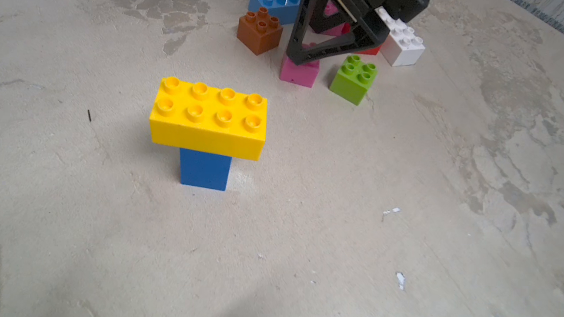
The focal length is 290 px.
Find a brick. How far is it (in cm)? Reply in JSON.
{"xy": [258, 27], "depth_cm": 26.6}
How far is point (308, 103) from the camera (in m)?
0.258
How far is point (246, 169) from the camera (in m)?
0.213
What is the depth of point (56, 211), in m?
0.177
